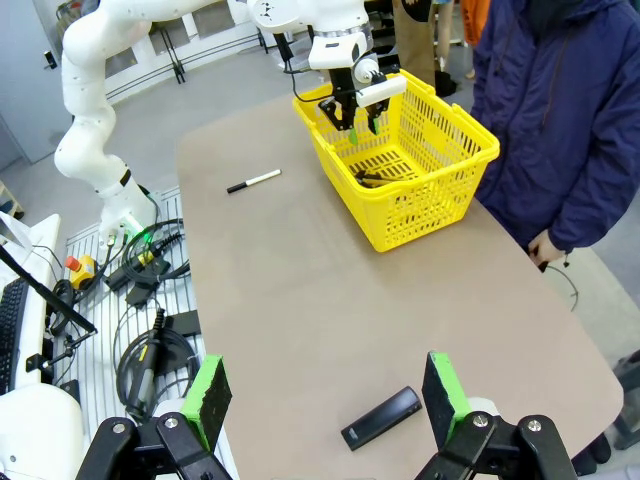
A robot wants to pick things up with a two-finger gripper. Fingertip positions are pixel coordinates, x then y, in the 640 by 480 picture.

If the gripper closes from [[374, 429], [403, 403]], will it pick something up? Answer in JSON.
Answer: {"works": false, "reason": "too_narrow"}

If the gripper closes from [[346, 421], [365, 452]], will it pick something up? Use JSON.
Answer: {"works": false, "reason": "off_balance"}

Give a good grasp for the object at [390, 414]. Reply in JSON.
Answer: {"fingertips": [[371, 406], [390, 437]]}

